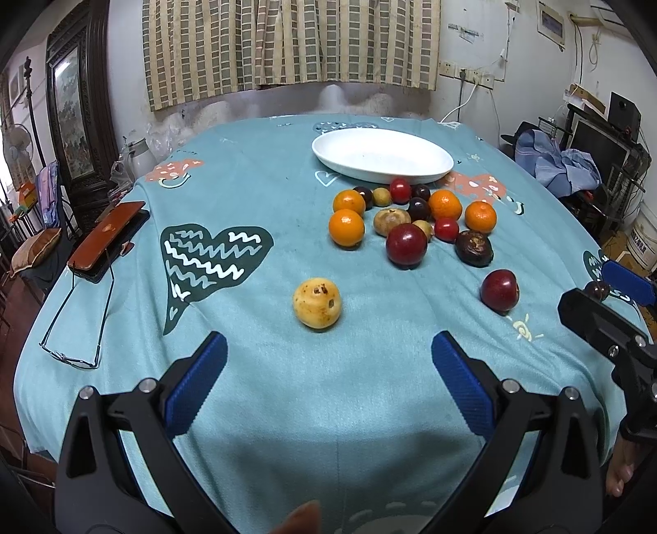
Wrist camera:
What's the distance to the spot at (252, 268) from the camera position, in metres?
about 0.241 m

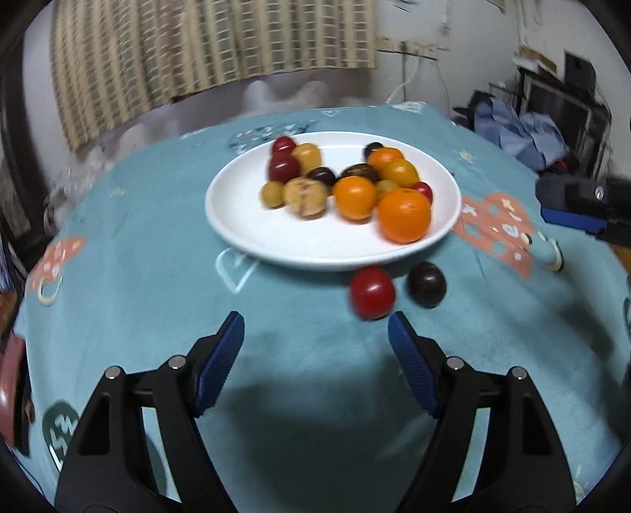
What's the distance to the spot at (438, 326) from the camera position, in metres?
about 0.142 m

